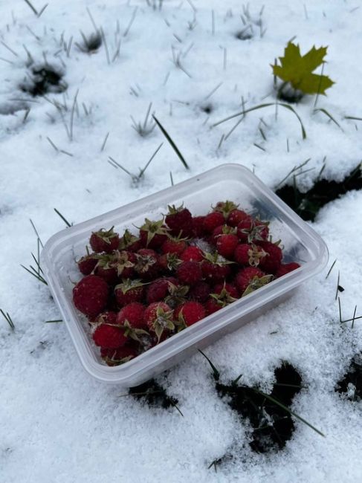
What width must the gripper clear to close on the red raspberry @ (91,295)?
roughly 2 cm
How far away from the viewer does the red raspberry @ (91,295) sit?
roughly 41 cm
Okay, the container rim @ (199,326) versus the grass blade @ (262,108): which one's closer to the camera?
the container rim
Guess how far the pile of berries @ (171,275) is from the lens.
roughly 43 cm
